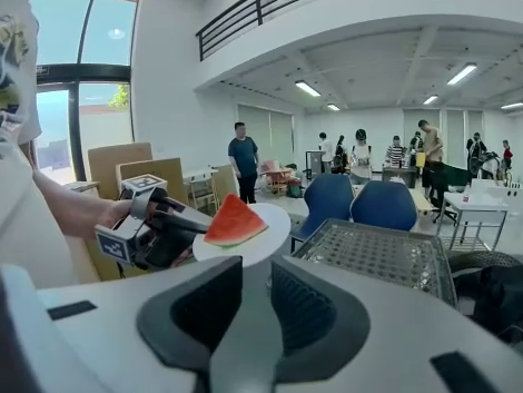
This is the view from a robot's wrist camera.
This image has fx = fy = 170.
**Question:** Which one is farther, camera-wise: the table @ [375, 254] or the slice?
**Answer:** table

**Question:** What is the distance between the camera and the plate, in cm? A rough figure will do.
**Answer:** 24

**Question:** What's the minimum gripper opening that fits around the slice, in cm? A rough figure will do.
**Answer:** 6

